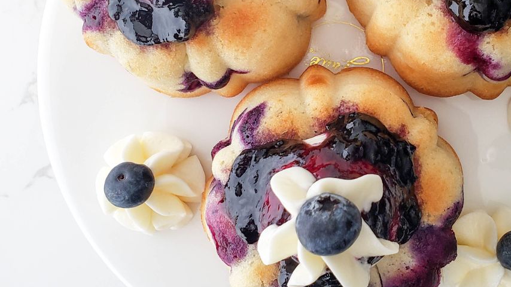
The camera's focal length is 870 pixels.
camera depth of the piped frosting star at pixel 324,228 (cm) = 26.5
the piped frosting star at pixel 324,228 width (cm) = 4.5
